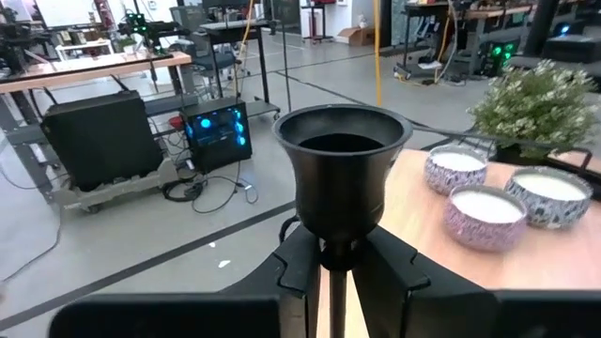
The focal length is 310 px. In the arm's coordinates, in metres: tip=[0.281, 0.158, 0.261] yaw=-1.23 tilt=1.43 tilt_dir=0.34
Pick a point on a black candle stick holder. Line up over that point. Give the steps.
Black candle stick holder: pixel (343, 160)
Spot straight below the gripper: (330, 225)
Error right in the picture ≈ -0.001 m
Error up in the picture ≈ -0.025 m (measured parallel to the ground, though from here the point appears above the landing spot)
Picture right, in the arm's axes = (cos(yaw), sin(yaw)) = (cos(-1.23), sin(-1.23)) = (0.334, -0.942)
Picture up, in the arm's axes = (-sin(yaw), cos(yaw)) = (0.942, 0.334)
Move = error right × picture right + error up × picture up = -0.001 × (0.334, -0.942) + (-0.025) × (0.942, 0.334) = (-0.024, -0.007) m
Target = tip + move = (0.281, 0.158) + (-0.024, -0.007) = (0.257, 0.151) m
Length of the move = √((-0.024)² + (-0.007)²) = 0.025 m
Lined up before the move (within 0.02 m)? 0.025 ≥ 0.02, so no
